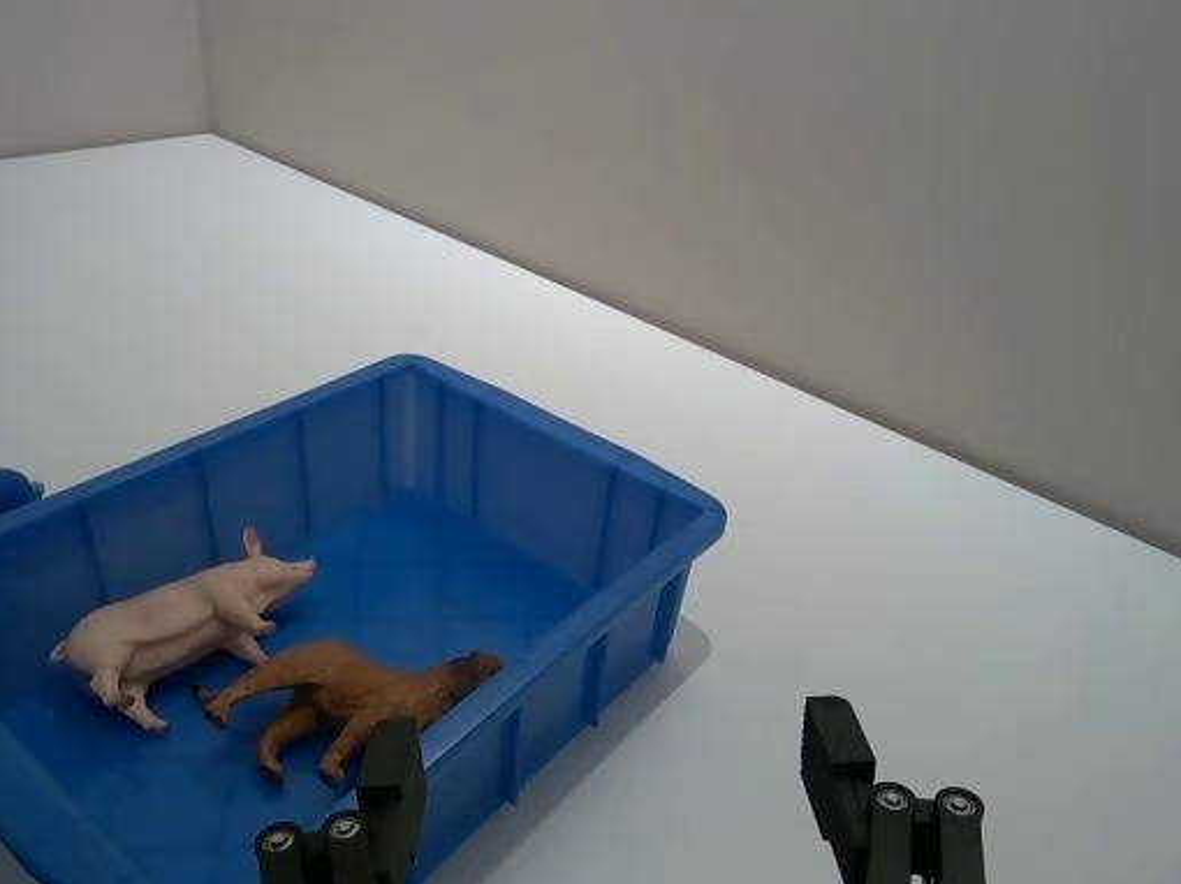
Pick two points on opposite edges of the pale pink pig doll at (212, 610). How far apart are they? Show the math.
Actual size ≈ 8.2 cm
Endpoints: (98, 693), (282, 561)
Size in the image = √((282 − 98)² + (693 − 561)²) = 226 px
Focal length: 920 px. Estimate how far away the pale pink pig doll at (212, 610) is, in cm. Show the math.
Distance from the camera = focal length × actual size ÷ size in the image = 920 × 8.2 ÷ 226 = 33.4 cm
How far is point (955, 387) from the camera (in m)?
0.538
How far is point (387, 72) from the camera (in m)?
0.732
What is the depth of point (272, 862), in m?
0.142
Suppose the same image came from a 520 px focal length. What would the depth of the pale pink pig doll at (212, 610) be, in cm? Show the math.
Distance from the camera = focal length × actual size ÷ size in the image = 520 × 8.2 ÷ 226 = 18.9 cm
